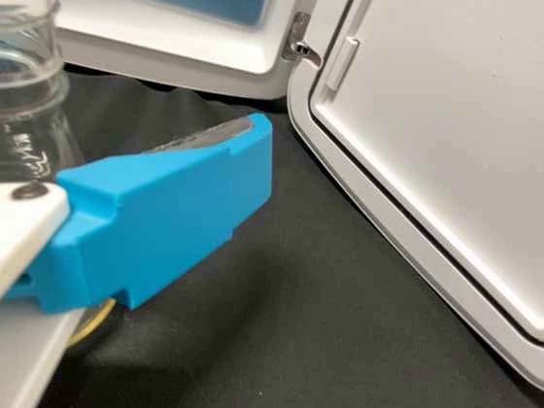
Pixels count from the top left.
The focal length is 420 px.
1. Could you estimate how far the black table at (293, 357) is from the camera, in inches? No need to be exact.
Maybe 8 in.
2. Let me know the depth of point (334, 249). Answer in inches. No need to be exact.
It's roughly 10 in from the lens.
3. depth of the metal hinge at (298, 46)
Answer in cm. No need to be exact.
About 30 cm from the camera.
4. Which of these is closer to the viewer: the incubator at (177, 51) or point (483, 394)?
Point (483, 394) is closer.
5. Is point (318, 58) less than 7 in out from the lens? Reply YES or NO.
NO
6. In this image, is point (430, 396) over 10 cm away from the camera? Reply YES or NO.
YES
